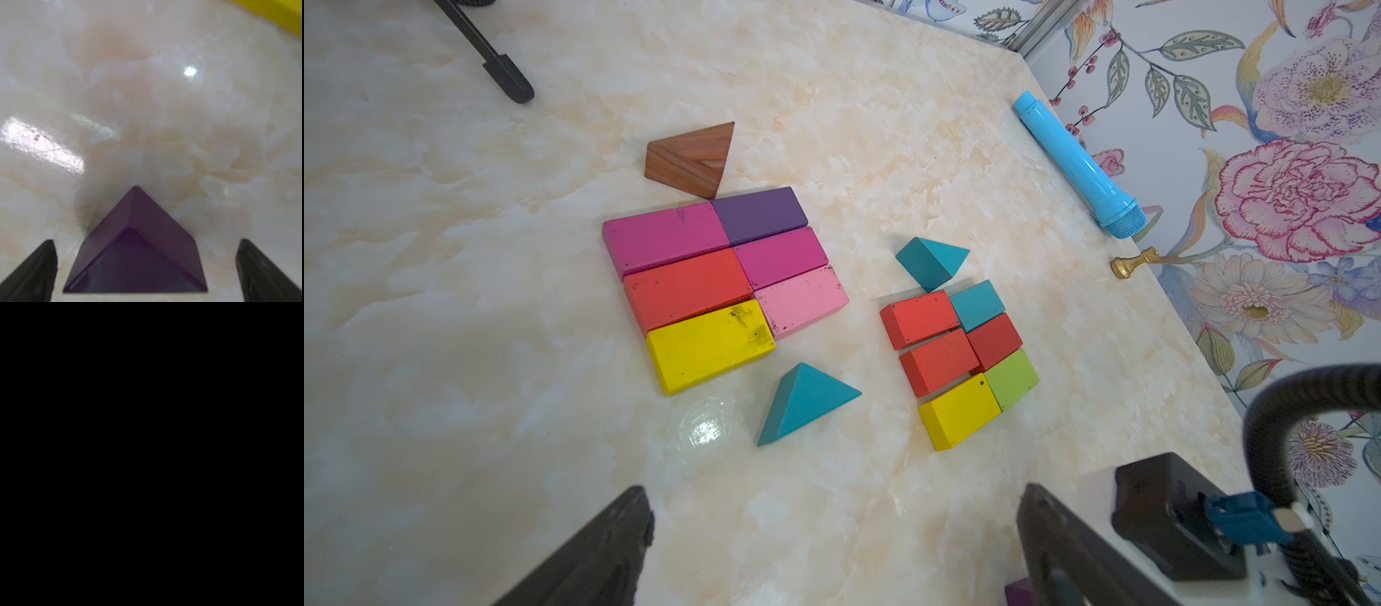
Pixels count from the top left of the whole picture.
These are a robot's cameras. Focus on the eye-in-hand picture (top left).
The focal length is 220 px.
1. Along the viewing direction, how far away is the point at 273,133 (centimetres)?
~10 cm
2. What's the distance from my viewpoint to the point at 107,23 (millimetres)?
~88 mm
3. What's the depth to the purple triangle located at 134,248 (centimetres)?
~9 cm
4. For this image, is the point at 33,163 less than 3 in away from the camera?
Nope
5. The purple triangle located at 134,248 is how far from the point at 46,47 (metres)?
~0.09 m
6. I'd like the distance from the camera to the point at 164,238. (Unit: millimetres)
~93 mm
